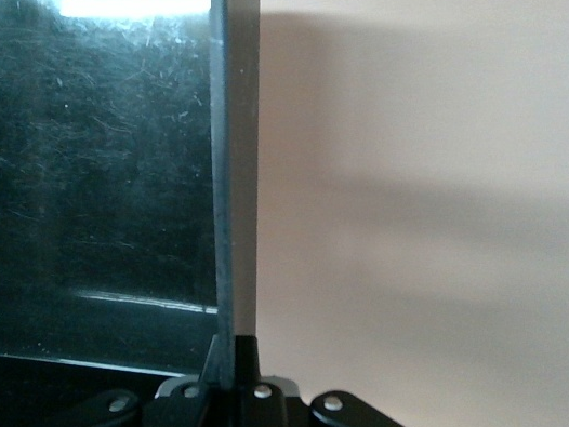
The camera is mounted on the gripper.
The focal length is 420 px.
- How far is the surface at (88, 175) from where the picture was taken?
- 8.0 inches
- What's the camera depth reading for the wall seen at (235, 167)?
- 4.5 inches
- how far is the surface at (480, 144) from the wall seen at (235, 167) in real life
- 7.5 inches
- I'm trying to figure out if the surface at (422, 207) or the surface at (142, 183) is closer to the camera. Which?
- the surface at (142, 183)
